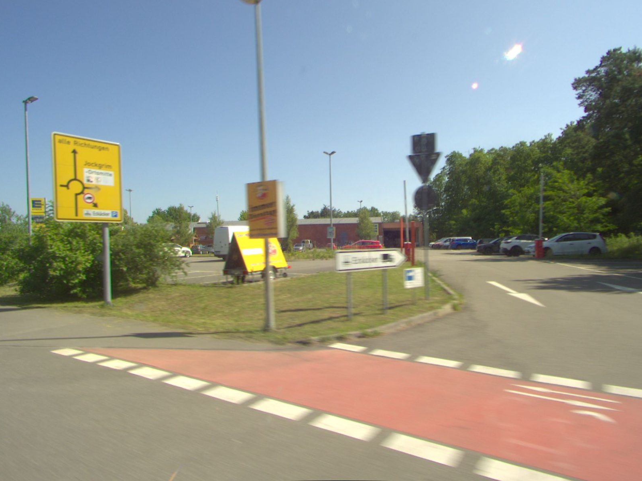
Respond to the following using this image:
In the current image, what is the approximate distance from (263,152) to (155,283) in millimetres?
8602

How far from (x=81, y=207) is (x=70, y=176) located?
32.2 inches

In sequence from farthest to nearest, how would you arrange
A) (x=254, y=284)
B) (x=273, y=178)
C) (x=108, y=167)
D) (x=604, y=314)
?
(x=254, y=284) > (x=108, y=167) > (x=604, y=314) > (x=273, y=178)

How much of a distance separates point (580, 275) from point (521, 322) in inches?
355

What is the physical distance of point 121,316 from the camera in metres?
8.97

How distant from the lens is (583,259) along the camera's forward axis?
67.8 feet

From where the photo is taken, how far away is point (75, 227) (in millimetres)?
13672

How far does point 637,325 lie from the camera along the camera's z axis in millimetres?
6854

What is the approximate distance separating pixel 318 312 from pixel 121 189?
718cm

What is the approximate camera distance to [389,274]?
1554cm

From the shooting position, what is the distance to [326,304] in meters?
9.70

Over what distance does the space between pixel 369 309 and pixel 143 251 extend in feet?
27.3

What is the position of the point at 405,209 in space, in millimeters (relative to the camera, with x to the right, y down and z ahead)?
(4928, -1755, 22630)

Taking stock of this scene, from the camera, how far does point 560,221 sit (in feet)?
97.0

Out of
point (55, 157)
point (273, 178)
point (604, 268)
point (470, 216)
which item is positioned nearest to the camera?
point (273, 178)

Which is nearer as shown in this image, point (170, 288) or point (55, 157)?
point (55, 157)

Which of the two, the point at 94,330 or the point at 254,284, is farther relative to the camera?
the point at 254,284

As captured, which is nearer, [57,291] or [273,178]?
[273,178]

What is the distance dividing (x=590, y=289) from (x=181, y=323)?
11.1 m

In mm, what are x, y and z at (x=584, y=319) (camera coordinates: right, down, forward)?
(5162, 1490, 7474)

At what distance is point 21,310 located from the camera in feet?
32.8

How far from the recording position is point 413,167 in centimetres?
969

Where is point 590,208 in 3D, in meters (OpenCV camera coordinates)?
(22.01, -2.54, 31.30)
